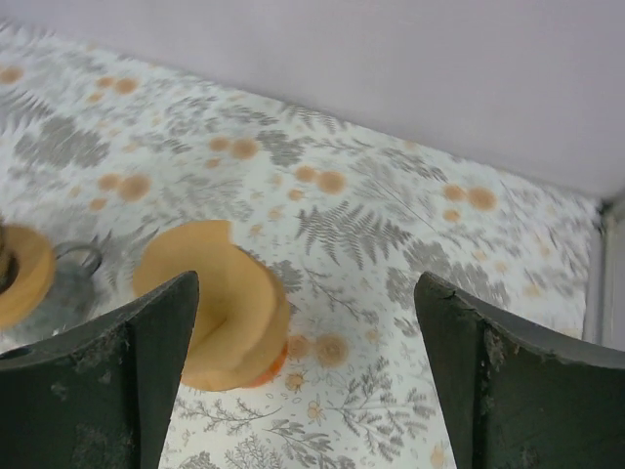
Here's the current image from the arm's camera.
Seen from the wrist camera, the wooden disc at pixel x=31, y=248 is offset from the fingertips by 29 cm left.
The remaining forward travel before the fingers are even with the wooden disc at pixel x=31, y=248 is 16 cm.
